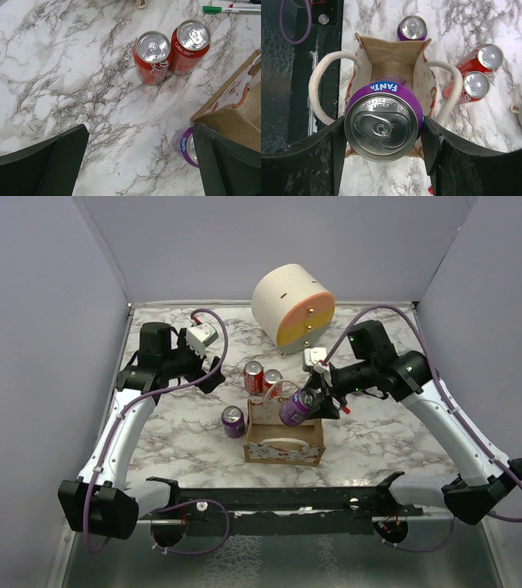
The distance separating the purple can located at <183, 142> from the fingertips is 5 inches.
